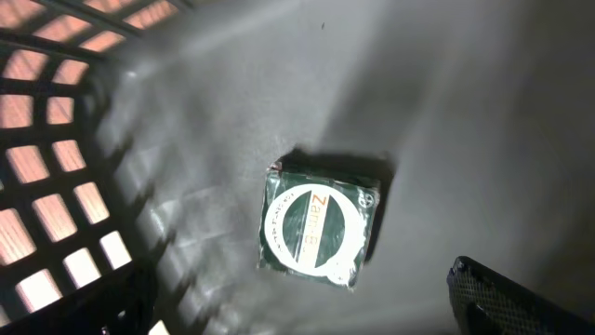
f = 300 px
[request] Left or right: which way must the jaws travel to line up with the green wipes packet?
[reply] Right.
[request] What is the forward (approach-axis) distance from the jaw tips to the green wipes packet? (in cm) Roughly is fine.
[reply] 7 centimeters.
